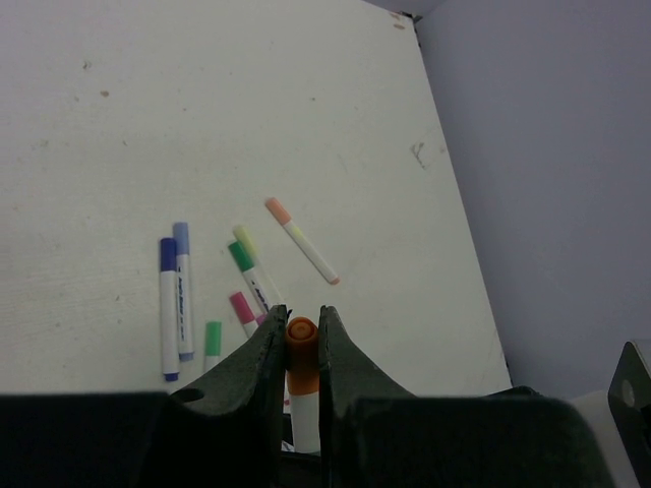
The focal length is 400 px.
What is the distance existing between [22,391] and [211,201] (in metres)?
0.211

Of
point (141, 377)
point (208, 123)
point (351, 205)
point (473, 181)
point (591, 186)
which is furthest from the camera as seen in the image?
point (473, 181)

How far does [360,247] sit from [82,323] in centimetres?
31.2

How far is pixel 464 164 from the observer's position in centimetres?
73.6

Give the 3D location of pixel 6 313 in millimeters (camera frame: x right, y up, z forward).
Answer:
(-229, -47, 276)

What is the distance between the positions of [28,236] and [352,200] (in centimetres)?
34.2

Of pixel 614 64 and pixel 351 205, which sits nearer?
pixel 351 205

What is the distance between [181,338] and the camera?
0.340 meters

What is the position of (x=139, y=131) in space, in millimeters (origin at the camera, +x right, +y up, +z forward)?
(-177, 106, 362)

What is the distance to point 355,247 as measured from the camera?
0.501 meters

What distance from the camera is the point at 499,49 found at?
2.173 ft

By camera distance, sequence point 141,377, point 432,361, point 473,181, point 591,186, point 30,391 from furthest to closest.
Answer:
point 473,181 → point 591,186 → point 432,361 → point 141,377 → point 30,391

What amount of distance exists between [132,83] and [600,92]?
61.2 cm

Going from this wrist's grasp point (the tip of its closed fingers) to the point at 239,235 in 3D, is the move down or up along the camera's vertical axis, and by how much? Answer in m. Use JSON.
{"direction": "up", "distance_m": 0.036}

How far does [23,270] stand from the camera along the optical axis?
11.31 inches

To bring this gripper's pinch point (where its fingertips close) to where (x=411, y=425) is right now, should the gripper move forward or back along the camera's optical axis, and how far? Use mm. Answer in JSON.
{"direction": "back", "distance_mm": 116}

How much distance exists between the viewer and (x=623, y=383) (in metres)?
0.146

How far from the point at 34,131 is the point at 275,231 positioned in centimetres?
22.5

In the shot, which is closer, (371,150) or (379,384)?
(379,384)

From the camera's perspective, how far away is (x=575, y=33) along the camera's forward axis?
0.580 meters

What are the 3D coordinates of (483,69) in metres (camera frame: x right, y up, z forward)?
(0.265, 0.310, 0.687)

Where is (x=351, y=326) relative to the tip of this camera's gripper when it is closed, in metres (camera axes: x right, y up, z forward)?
(0.031, -0.070, 0.321)

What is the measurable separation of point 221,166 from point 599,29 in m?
0.565

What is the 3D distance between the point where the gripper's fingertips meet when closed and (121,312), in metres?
0.240

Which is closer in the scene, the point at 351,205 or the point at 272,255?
the point at 272,255

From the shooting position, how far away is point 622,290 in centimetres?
57.9

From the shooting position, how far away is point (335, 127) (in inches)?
20.71
